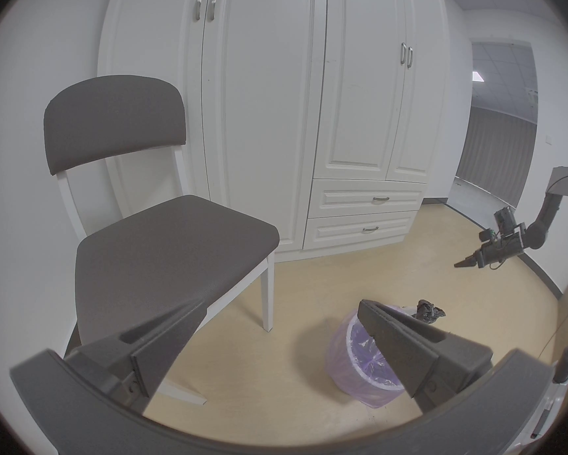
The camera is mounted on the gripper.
### checking depth order, point (255, 291) or point (372, 266) nearer the camera?
point (255, 291)

### Let me know the depth of point (256, 286). Use cm. Round it. Leave out the unit.
75

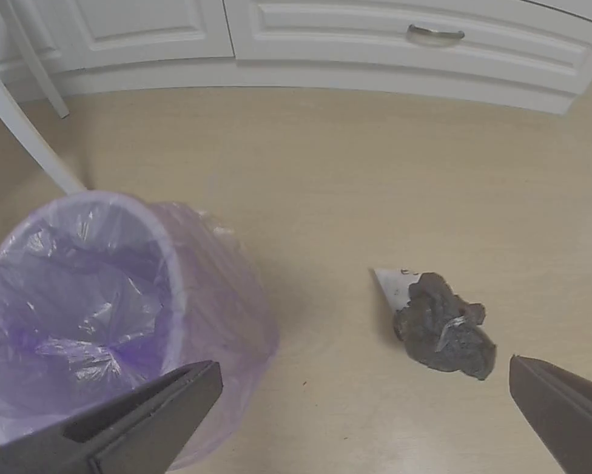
### checking depth order, point (103, 88) or point (416, 143) nearer the camera?
point (416, 143)

### Let me know the depth of point (77, 213). Use cm. Round it. Leave out the unit.
27

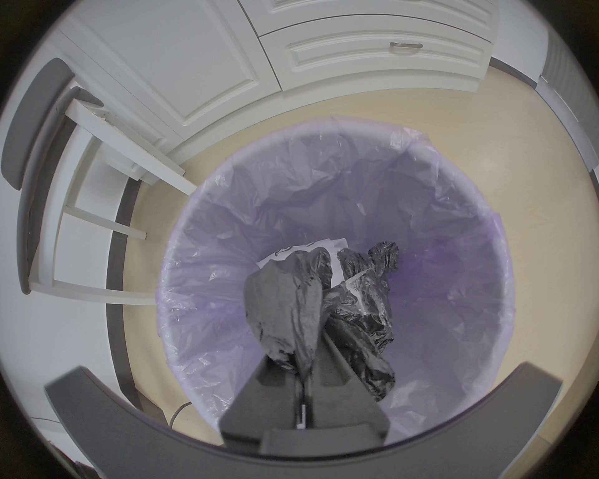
### checking depth order, point (271, 178) or point (264, 234) nearer the camera?
point (271, 178)

### Let me know the depth of point (282, 106). Use cm. Round it. Leave out the unit.
45

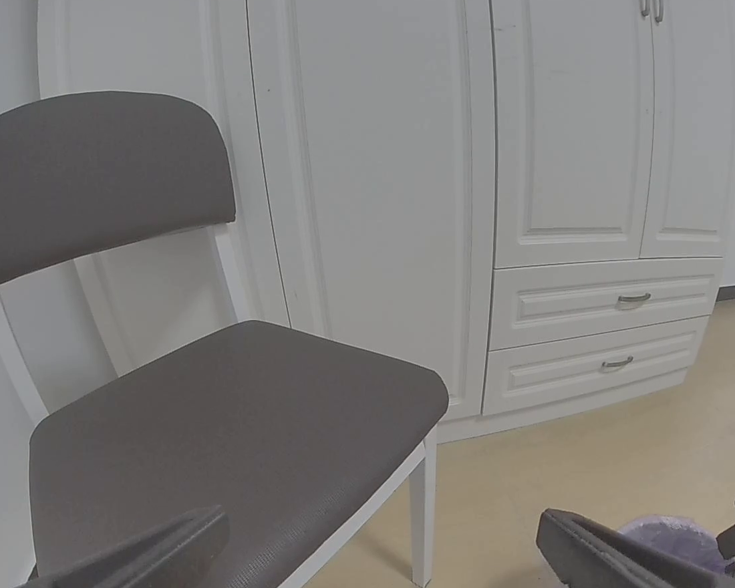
### checking depth order, point (284, 133) or point (178, 180) nearer the camera?
point (178, 180)

### Let me know the depth of point (315, 188). Use cm. Round it. Leave out the unit.
57

